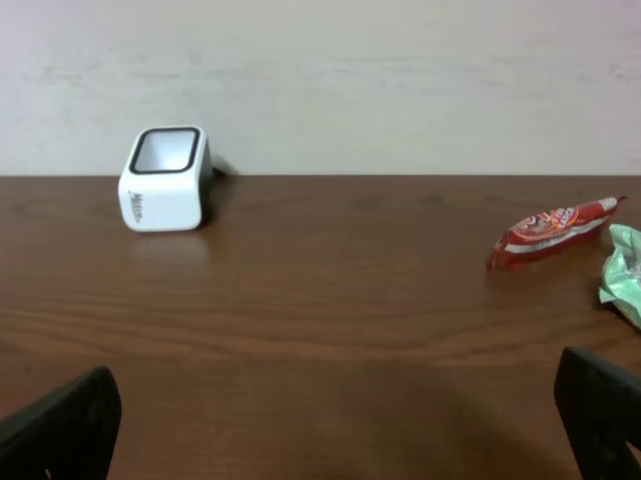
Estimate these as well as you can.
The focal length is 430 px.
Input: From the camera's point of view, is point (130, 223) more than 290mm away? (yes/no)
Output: Yes.
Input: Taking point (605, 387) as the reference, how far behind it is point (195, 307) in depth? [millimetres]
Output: Approx. 302mm.
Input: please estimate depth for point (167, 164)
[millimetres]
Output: Approx. 483mm.
